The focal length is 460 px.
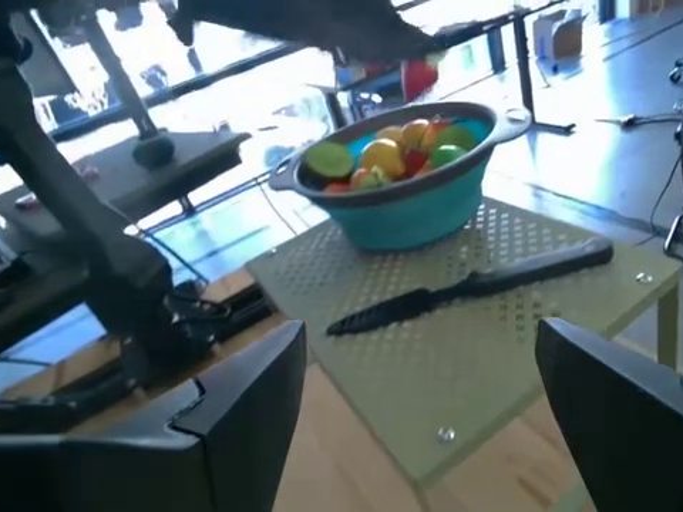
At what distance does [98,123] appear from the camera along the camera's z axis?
2.969 m

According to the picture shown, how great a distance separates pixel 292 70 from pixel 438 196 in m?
3.546

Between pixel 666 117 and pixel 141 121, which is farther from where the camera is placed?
pixel 666 117

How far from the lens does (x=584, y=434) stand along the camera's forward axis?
3.24 inches

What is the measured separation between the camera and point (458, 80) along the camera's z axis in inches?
146.00

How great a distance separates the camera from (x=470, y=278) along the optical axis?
339mm

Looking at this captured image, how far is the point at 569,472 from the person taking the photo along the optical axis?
0.347m

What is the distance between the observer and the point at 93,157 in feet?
4.203

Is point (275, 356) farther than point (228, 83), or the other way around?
point (228, 83)

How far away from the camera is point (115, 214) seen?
0.581 meters

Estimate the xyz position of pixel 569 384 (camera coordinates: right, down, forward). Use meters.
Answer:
(0.045, 0.025, 0.086)

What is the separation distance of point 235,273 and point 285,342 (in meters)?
0.741

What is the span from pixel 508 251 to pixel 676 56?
4067mm

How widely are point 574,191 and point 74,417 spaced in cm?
228.8

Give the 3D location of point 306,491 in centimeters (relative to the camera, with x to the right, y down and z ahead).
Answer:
(-3.0, 21.2, 41.8)

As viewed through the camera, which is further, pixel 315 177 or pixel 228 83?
pixel 228 83

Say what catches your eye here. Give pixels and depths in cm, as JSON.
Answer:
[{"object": "bowl", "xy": [399, 192], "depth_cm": 34.1}]

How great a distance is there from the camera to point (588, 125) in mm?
2793
